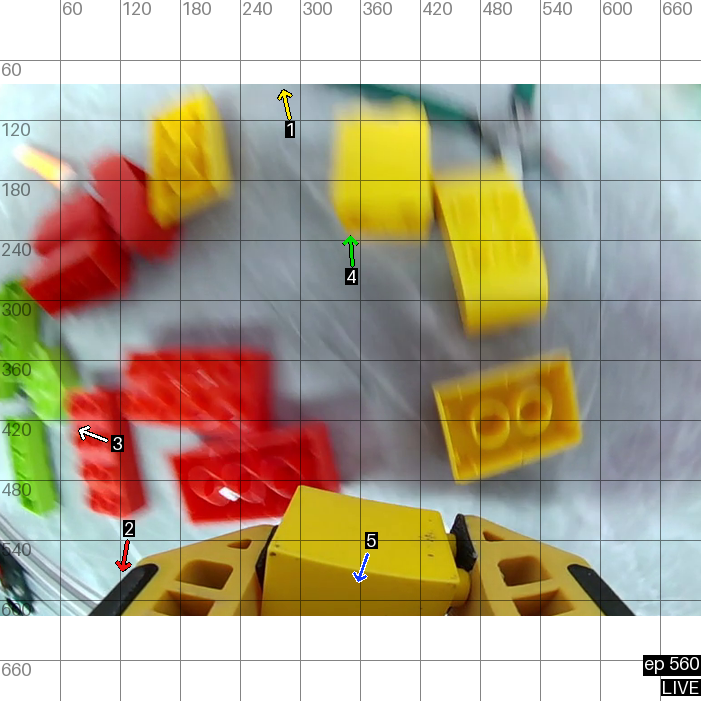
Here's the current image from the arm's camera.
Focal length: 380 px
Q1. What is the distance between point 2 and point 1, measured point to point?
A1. 282 mm

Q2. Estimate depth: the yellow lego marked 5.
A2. 58 mm

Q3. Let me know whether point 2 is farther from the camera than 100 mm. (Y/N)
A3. Y

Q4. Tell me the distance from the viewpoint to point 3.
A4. 144 mm

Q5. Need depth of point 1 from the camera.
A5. 151 mm

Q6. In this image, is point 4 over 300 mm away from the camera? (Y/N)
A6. N

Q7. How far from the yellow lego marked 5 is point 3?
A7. 158 mm

